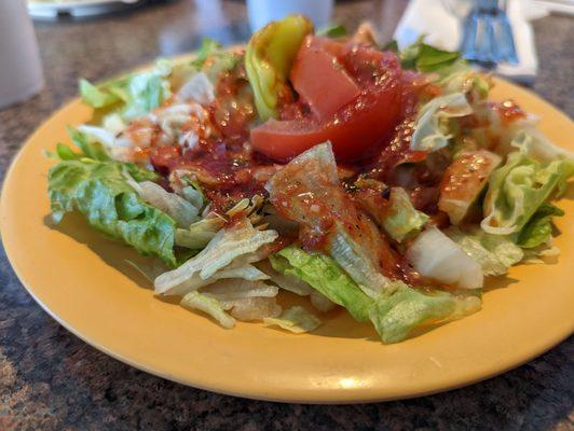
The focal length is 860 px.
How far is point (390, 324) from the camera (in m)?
0.28
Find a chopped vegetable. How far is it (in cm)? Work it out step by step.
Location: (111, 204)
Edge pixels: (52, 167), (173, 244)
Apparent size = √((173 − 52)² + (244 − 167)²) = 143 px
Actual size ≈ 5.4 cm
Depth = focal length × actual size / apparent size = 860 × 5.4 / 143 = 32.5 cm
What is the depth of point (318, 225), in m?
0.30
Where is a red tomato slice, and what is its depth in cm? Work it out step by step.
Location: (345, 119)
Edge pixels: (260, 152), (399, 68)
Apparent size = √((399 − 260)² + (152 − 68)²) = 162 px
Actual size ≈ 6.3 cm
Depth = focal length × actual size / apparent size = 860 × 6.3 / 162 = 33.4 cm
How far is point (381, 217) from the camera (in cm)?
31.5
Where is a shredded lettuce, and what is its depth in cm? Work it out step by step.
Location: (380, 308)
Edge pixels: (272, 263), (479, 308)
Apparent size = √((479 − 272)² + (308 − 263)²) = 212 px
Actual size ≈ 7.1 cm
Depth = focal length × actual size / apparent size = 860 × 7.1 / 212 = 28.8 cm
